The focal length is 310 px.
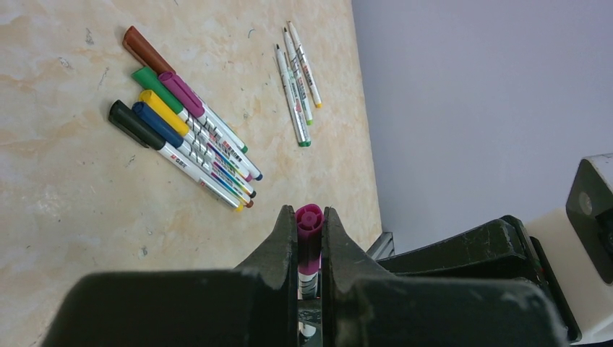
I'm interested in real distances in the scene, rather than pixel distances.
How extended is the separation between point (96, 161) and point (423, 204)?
70.6 centimetres

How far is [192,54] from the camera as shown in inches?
10.78

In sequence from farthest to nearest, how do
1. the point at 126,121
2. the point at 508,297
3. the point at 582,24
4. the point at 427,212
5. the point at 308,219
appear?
the point at 427,212 → the point at 582,24 → the point at 126,121 → the point at 308,219 → the point at 508,297

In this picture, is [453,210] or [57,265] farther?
[453,210]

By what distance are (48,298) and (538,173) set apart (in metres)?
0.775

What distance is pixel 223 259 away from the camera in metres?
0.285

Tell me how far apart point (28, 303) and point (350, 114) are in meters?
0.553

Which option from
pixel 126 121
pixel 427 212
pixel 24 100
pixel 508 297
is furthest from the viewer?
pixel 427 212

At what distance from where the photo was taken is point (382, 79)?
76.5 cm

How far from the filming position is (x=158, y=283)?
33 mm

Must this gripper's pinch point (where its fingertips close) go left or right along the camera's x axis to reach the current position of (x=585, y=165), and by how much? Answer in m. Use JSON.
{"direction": "right", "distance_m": 0.114}

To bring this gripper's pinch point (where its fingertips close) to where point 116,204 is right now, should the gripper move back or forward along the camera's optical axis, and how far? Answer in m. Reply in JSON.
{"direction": "forward", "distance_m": 0.054}

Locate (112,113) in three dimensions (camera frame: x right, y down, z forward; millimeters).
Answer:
(-129, -39, 199)

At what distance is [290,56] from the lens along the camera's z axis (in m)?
0.424

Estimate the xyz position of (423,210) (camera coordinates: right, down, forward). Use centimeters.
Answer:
(27.4, 9.1, 76.6)

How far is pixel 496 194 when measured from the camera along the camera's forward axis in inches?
26.86

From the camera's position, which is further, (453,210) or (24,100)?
(453,210)

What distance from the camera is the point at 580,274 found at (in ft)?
0.448

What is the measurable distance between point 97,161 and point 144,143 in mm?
33

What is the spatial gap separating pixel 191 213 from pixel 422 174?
0.618 metres

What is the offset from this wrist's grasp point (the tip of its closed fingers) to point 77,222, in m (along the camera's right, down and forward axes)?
(-0.139, 0.009, 0.033)

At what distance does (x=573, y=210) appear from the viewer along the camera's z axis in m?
0.144

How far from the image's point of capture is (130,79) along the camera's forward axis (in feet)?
0.722

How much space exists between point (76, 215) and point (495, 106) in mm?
734

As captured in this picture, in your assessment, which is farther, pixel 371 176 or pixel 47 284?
pixel 371 176

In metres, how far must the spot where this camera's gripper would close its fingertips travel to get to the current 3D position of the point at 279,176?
0.234

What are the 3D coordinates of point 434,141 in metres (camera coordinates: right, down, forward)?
(0.288, -0.076, 0.729)
